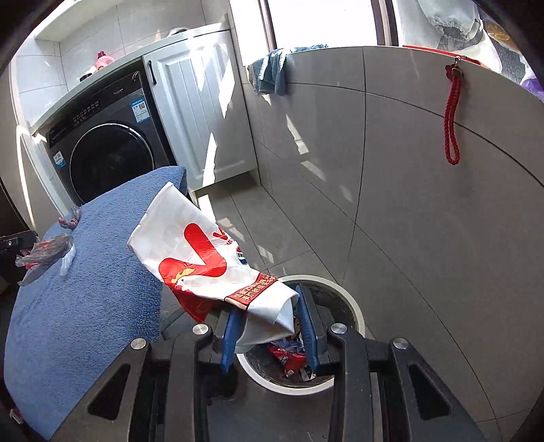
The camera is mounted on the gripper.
the paper bag at (204, 258) ↔ the bin at (353, 309) distance: 33.9 cm
distance from camera to the washer at (105, 153): 68.4 cm
greater camera distance (the white cabinet at (204, 112), the bin at (353, 309)): the white cabinet
the surface at (341, 138) camera distance: 38.4 cm
the washer at (105, 153) ↔ the white cabinet at (204, 112) distance: 50.9 cm
the paper bag at (204, 258) z distance from camera: 12.4 cm
